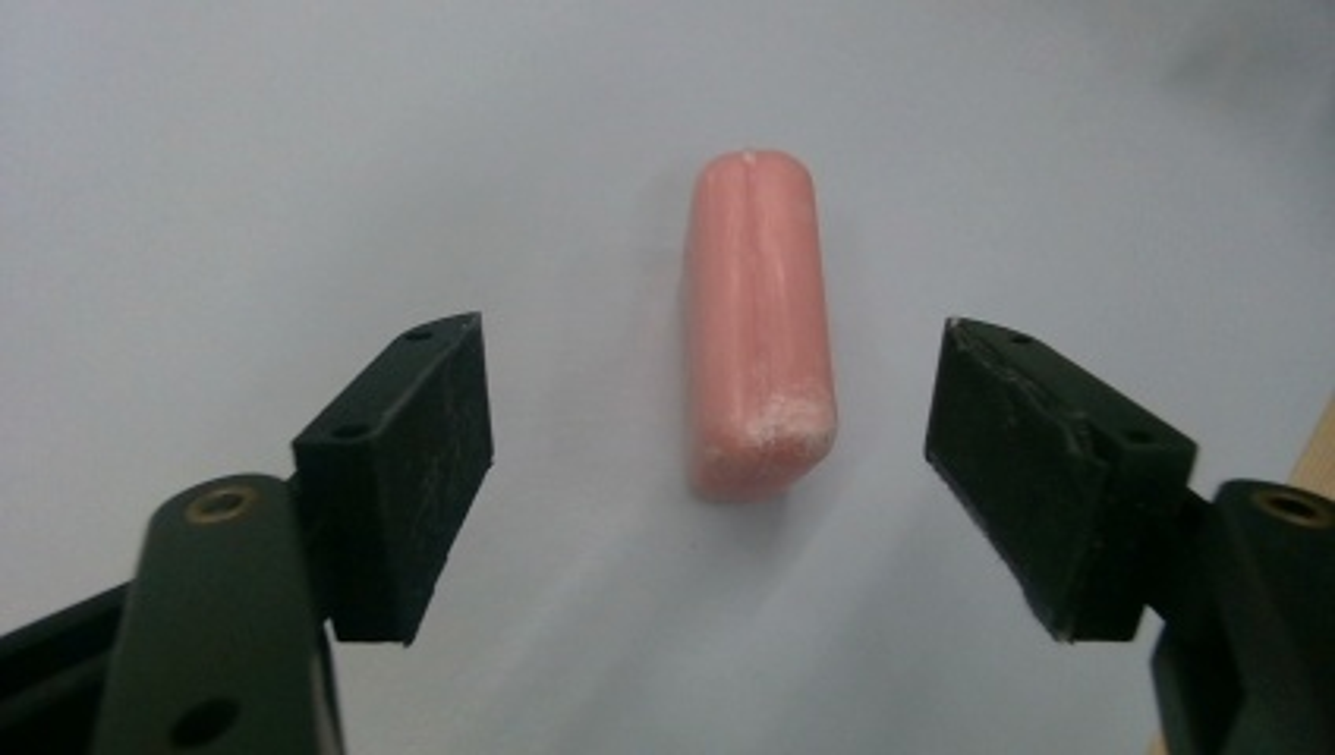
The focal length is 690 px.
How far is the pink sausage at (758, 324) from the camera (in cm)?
15.9
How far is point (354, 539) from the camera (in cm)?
7.6
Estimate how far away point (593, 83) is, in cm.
23.7
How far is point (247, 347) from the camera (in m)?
0.199
